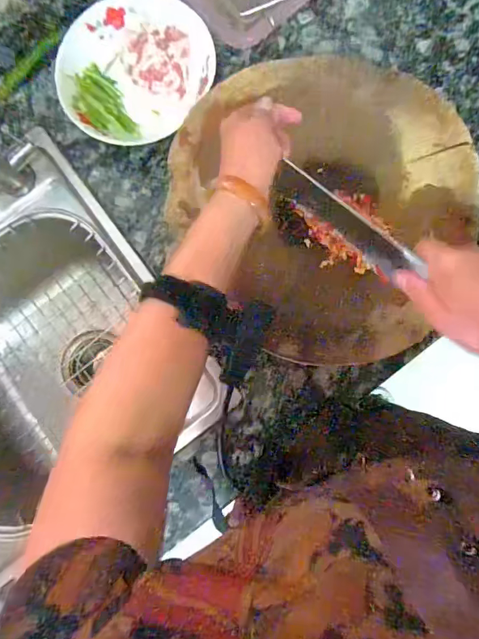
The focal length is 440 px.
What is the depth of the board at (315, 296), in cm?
46.5
